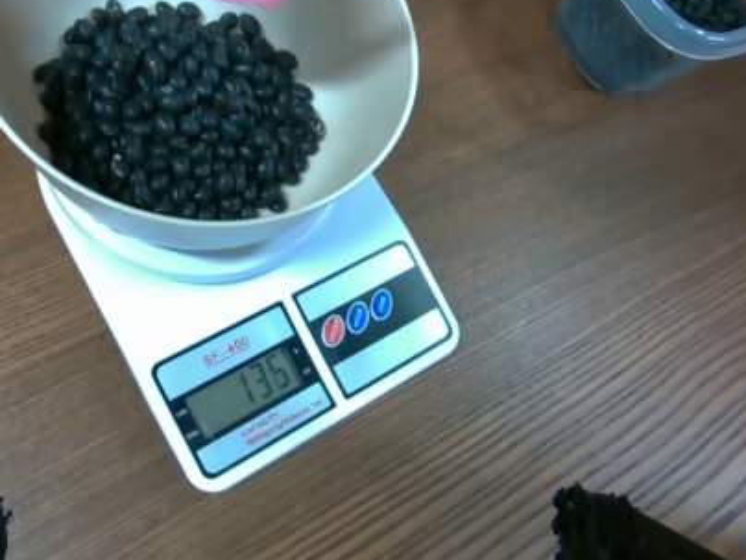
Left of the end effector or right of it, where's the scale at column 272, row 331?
Left.
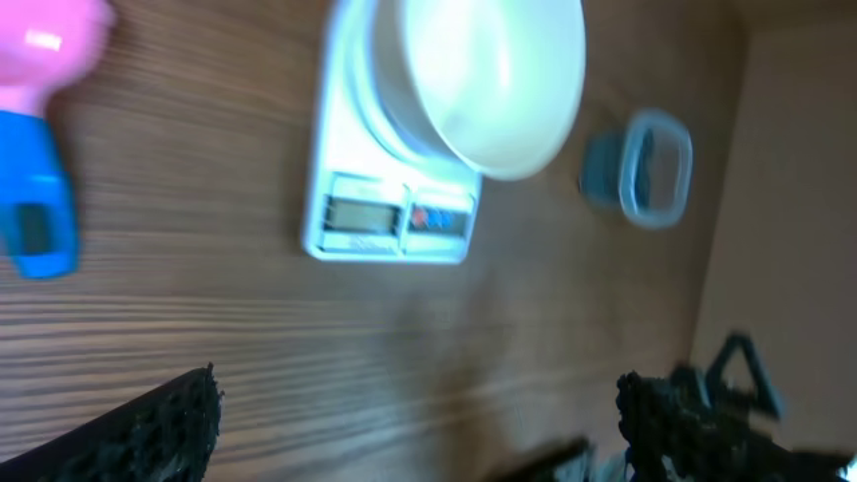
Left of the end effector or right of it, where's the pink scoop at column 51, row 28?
Left.
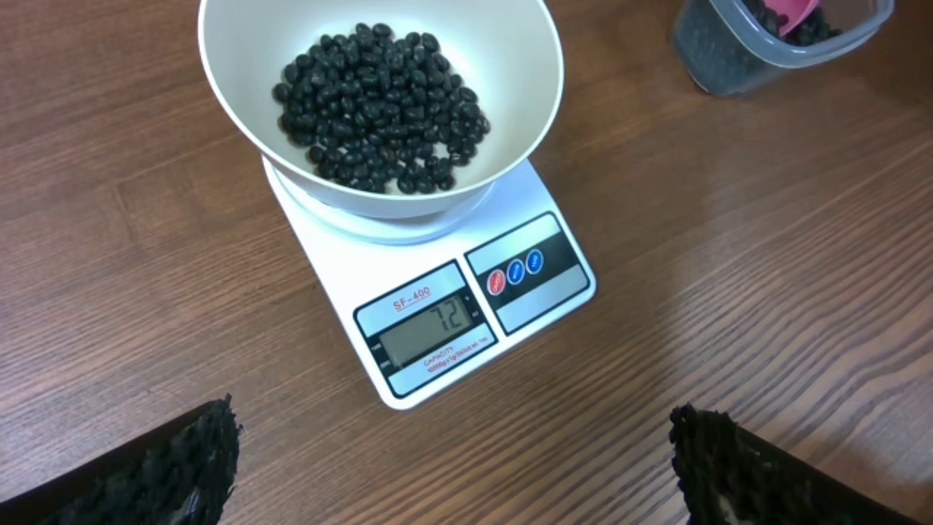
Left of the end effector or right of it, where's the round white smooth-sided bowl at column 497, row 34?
Right.
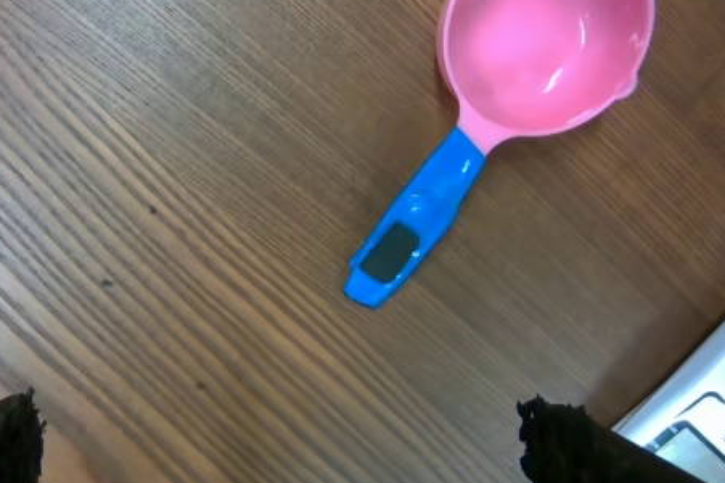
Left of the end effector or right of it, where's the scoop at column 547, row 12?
Right.
